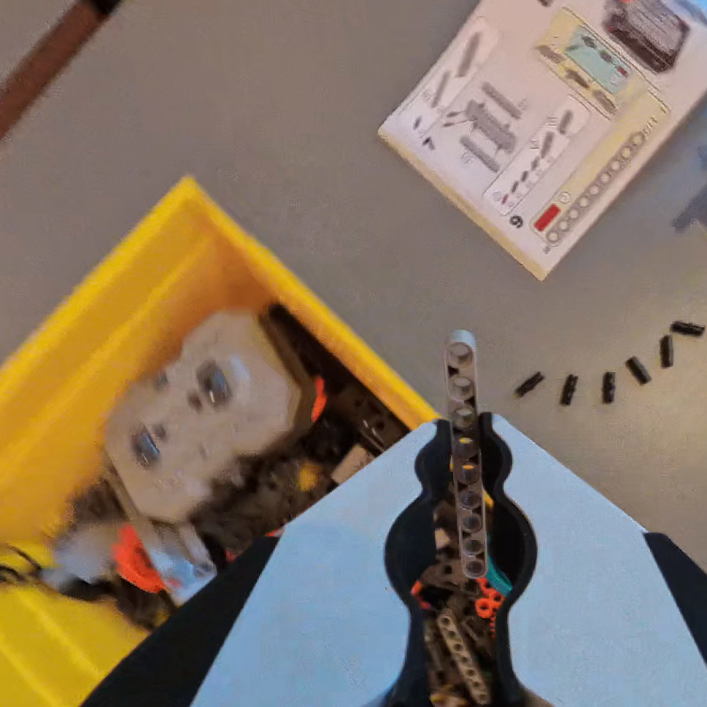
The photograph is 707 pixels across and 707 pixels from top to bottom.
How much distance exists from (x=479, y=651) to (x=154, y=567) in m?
0.18

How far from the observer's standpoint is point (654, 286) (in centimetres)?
30.8

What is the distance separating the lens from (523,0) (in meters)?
0.35

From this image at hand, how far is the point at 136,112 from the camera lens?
0.41 meters

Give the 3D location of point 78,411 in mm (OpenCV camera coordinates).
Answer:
(-122, 33, 303)

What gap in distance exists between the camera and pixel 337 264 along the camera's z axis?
357mm

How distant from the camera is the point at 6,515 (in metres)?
0.31

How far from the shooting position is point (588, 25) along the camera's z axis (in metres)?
0.33

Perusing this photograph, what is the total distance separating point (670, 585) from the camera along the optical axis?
2.86 inches

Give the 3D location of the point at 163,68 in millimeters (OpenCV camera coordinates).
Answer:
(-99, -152, 409)

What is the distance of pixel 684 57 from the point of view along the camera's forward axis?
314mm

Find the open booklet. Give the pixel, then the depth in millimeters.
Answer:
(565,79), 337 millimeters

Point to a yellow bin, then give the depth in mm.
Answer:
(22,458), 298 mm
